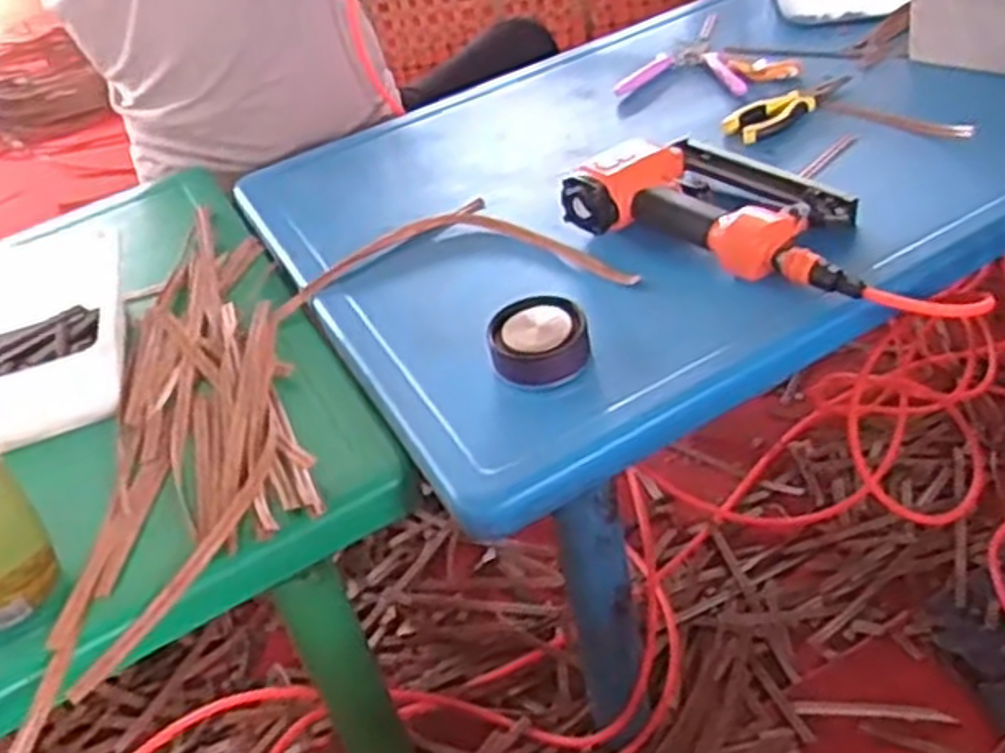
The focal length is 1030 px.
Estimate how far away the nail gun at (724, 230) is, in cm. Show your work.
Edges: (560, 189), (862, 282)
Actual size parallel to the image plane ≈ 27.3 cm
Size in pixels = √((862 − 560)² + (282 − 189)²) = 316 px
Depth = focal length × actual size / size in pixels = 1030 × 27.3 / 316 = 89.0 cm
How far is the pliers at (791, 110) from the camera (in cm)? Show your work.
Edges: (725, 136), (847, 77)
Actual size parallel to the image plane ≈ 14.3 cm
Size in pixels = √((847 − 725)² + (136 − 77)²) = 136 px
Depth = focal length × actual size / size in pixels = 1030 × 14.3 / 136 = 108.3 cm
